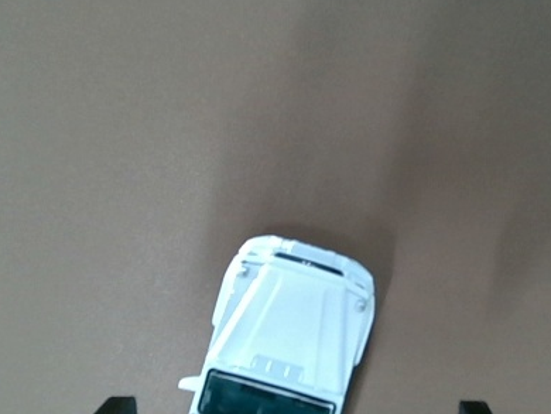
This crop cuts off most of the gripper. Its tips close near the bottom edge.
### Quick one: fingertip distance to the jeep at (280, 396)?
0.3 inches.

